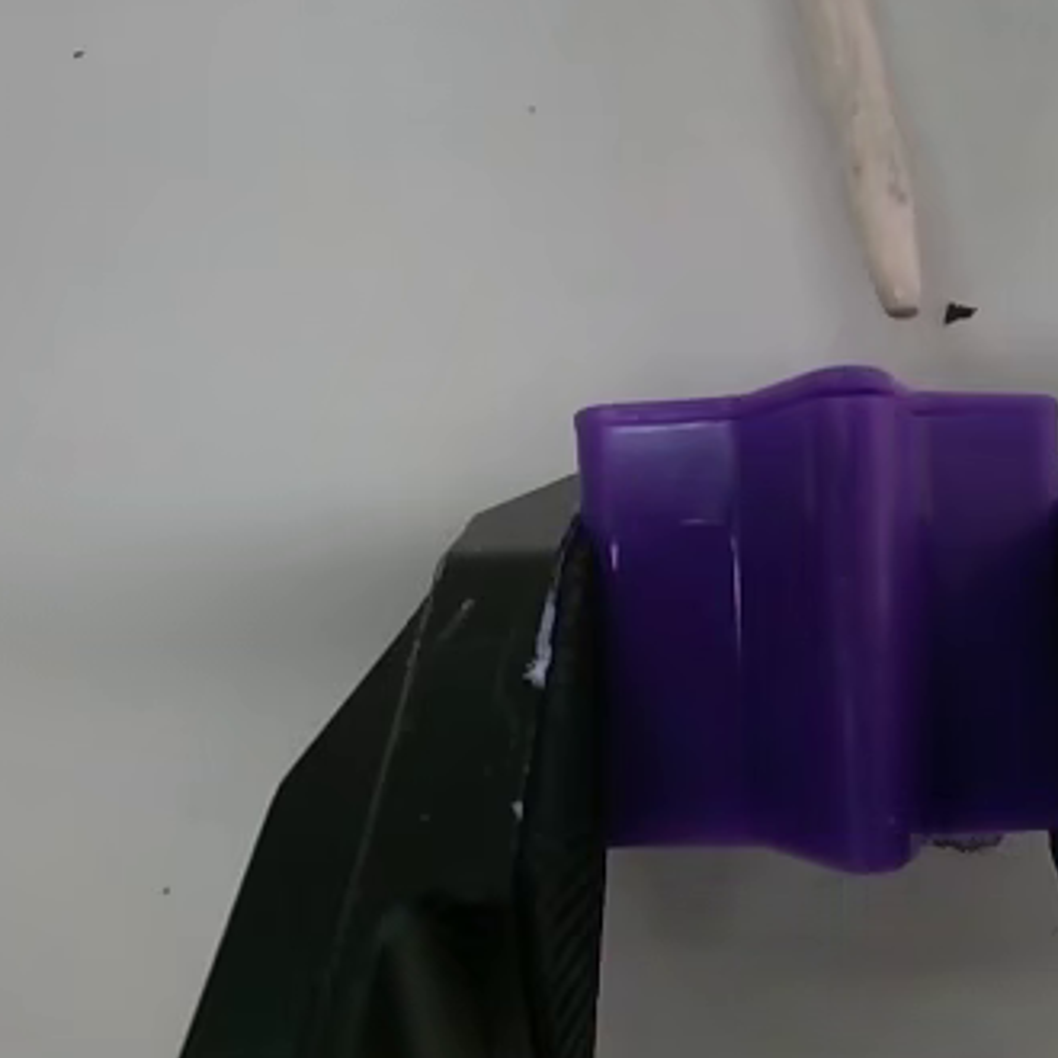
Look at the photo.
[request] Does the purple block fit in 1cm of space side to side? Answer yes or no.
[reply] no
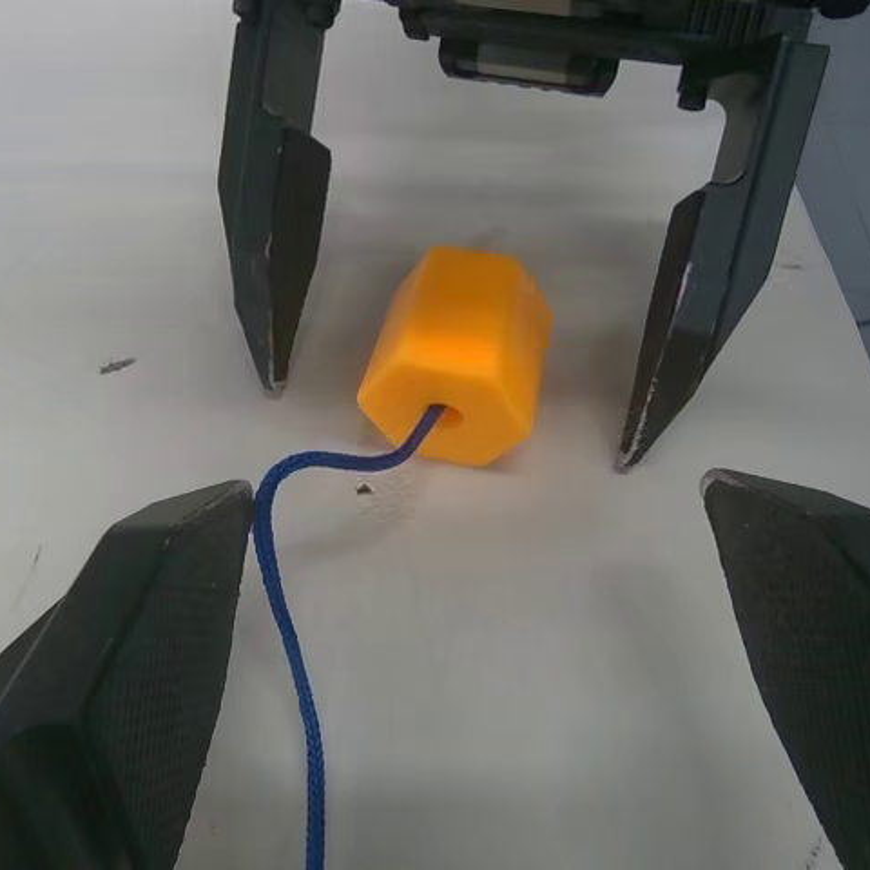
[request] Does the yellow block fit in 4cm of space side to side? Answer yes or no.
[reply] yes
